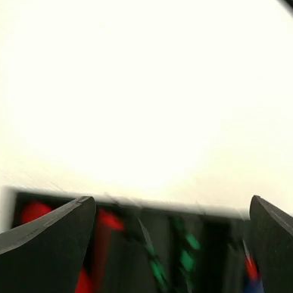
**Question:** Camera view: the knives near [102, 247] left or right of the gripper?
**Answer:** left

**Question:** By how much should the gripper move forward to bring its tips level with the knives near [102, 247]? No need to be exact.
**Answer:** 4 cm

